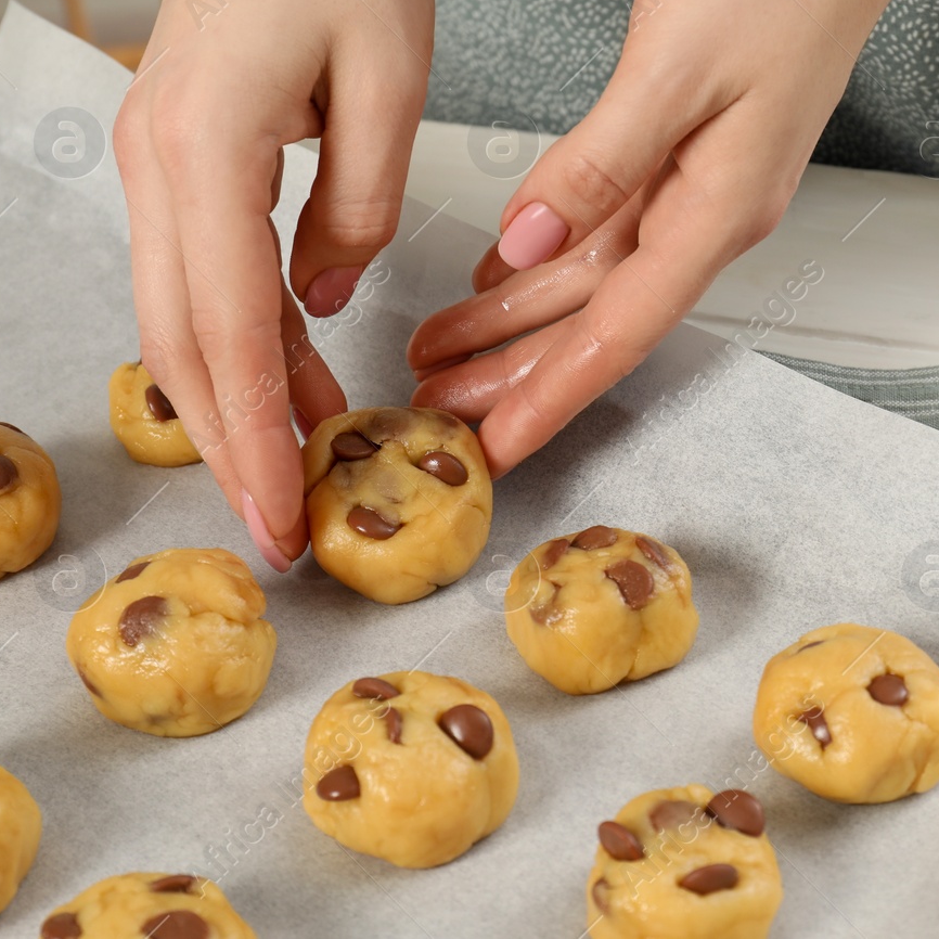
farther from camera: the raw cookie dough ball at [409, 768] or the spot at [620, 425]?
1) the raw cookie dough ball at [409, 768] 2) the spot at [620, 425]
2)

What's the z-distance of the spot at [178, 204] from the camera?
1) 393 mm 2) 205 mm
1)

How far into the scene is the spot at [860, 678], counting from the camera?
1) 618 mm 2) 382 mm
2)

